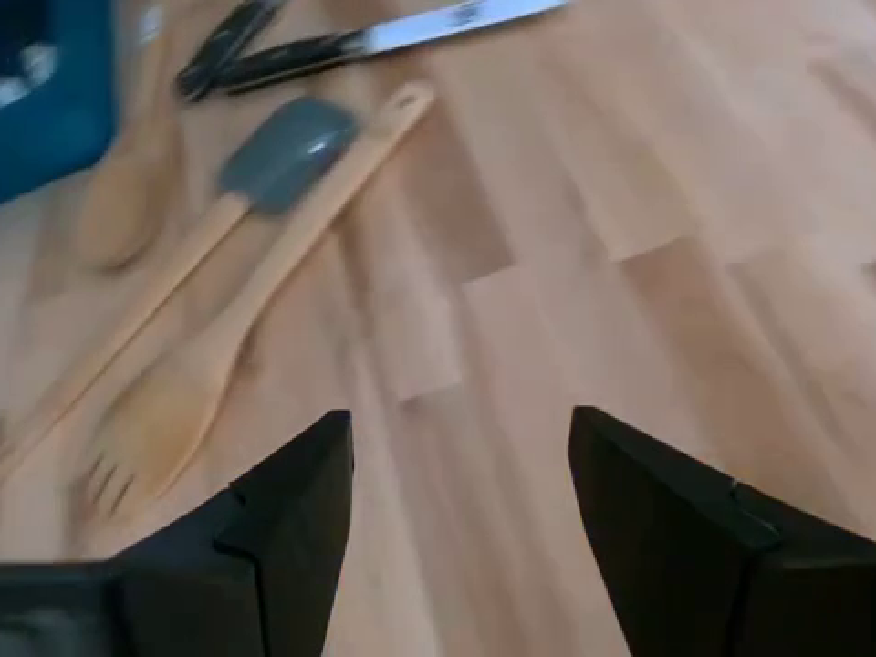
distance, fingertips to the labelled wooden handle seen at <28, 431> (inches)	12.9
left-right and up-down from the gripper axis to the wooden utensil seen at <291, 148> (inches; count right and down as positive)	[-3.5, -1.2]
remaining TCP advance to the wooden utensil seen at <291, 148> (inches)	11.4
